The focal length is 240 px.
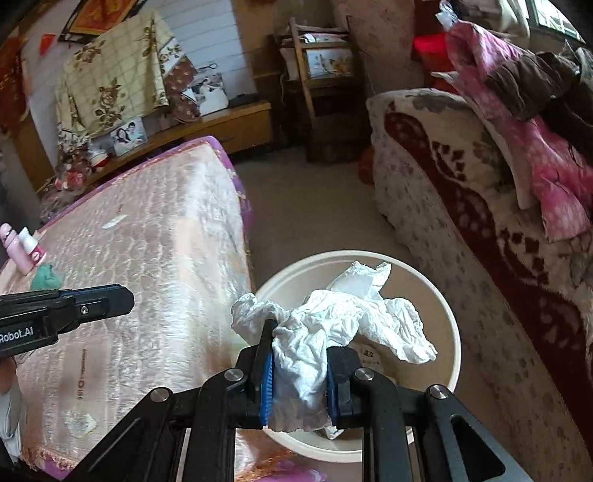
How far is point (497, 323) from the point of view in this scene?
0.336 m

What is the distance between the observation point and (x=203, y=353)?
206 mm

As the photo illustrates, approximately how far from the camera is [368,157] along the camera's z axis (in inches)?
45.49

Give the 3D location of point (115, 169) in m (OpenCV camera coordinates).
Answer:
(-1.200, -0.516, 1.263)

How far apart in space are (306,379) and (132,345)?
0.195 metres

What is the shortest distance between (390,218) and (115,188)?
92.4cm

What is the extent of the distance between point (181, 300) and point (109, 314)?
10.6 cm

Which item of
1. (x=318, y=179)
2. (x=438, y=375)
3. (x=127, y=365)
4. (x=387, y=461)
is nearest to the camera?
(x=387, y=461)

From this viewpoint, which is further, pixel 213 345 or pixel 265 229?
pixel 265 229

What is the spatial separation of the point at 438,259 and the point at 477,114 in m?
0.383

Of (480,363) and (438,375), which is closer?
(438,375)

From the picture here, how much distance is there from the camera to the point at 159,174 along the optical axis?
1.743 ft

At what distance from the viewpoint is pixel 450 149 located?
41.7cm

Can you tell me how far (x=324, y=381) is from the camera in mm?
78

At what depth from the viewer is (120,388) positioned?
0.144m

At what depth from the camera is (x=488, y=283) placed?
35.1 centimetres

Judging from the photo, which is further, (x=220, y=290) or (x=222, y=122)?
(x=222, y=122)

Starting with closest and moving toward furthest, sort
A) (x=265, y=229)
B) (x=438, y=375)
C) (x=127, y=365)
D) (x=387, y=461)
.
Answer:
(x=387, y=461), (x=127, y=365), (x=438, y=375), (x=265, y=229)

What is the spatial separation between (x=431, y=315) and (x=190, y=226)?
0.345 metres

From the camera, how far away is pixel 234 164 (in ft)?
5.350

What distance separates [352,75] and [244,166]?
91.2 cm

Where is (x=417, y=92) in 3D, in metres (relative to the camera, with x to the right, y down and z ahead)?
(0.318, -0.404, 0.504)

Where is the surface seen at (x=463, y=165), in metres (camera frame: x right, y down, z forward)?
(0.332, -0.161, 0.392)
